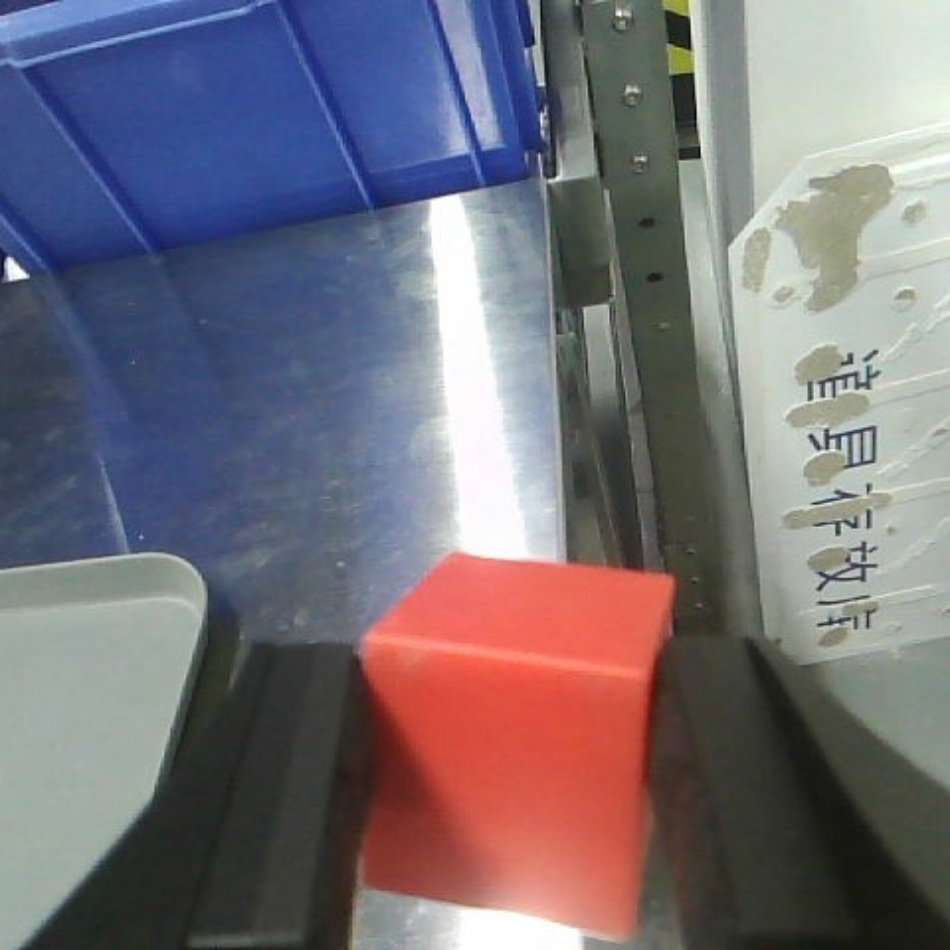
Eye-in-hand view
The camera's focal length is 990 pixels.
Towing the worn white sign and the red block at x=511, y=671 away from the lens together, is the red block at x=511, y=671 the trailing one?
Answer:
yes
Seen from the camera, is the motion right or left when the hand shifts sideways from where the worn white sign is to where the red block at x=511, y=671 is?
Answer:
left
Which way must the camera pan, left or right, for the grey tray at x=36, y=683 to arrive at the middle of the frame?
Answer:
left
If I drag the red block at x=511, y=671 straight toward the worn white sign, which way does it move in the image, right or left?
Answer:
right
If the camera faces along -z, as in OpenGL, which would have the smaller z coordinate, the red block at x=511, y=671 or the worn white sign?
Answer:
the worn white sign
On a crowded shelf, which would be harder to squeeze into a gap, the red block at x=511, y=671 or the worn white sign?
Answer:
the worn white sign
